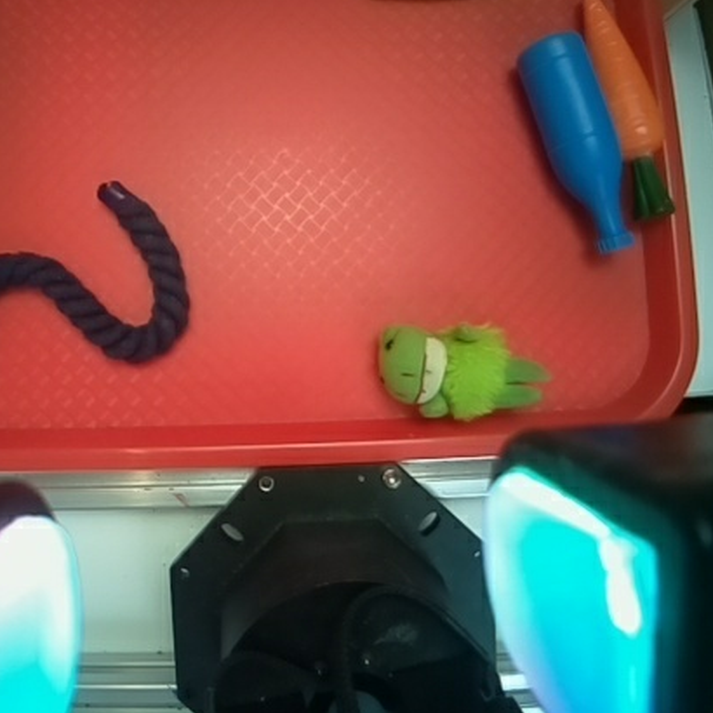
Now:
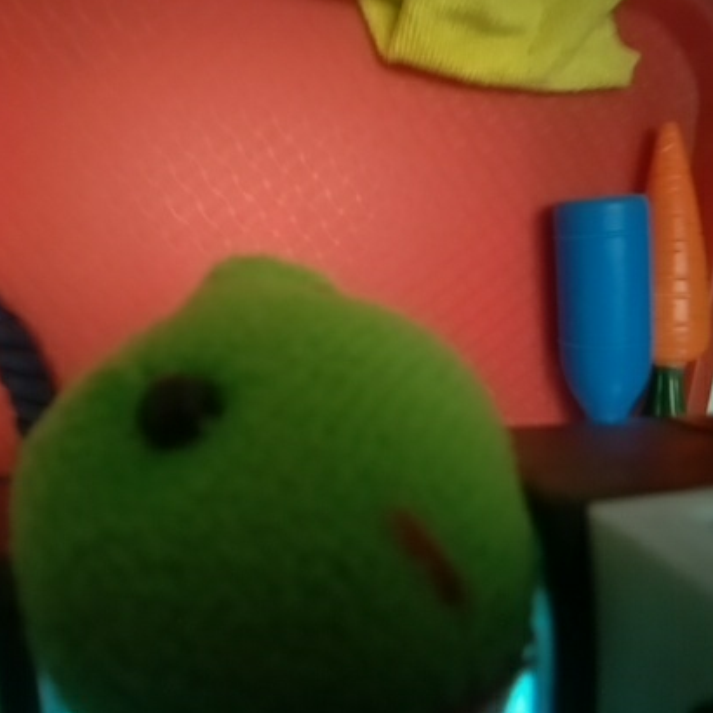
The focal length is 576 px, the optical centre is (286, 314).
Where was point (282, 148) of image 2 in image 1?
[310, 61]
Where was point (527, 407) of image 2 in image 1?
[539, 219]
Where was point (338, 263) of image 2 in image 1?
[366, 133]
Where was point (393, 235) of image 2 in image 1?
[403, 107]
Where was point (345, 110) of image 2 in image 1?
[349, 29]
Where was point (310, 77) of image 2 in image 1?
[321, 13]
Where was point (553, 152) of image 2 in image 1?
[508, 32]
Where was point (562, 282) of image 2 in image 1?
[536, 108]
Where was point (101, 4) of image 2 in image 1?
out of view
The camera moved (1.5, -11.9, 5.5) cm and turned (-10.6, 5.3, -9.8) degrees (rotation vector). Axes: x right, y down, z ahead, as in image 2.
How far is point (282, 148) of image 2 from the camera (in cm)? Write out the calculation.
Same point in image 1: (310, 61)
Lens distortion: small
Corrected for the turn = (310, 61) rotated by (10.6, -5.3, 9.8) degrees = (313, -73)
Parallax in y = -73 - 148 = -221 px
Pixels from centre = -73 - 314 = -387 px
Depth = (focal length · move down - pixels from centre · move ahead) / parallax = (576 · (-11.9) - (-387) · 5.5) / (-221) = (-6854.4 - (-2128.5)) / (-221) = -4725.9 / (-221) = 21.4 cm
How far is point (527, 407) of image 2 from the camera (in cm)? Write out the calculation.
Same point in image 1: (539, 219)
Lens distortion: small
Corrected for the turn = (539, 219) rotated by (10.6, -5.3, 9.8) degrees = (508, 152)
Parallax in y = 152 - 407 = -255 px
Pixels from centre = 152 - 314 = -162 px
Depth = (focal length · move down - pixels from centre · move ahead) / parallax = (576 · (-11.9) - (-162) · 5.5) / (-255) = (-6854.4 - (-891)) / (-255) = -5963.4 / (-255) = 23.4 cm
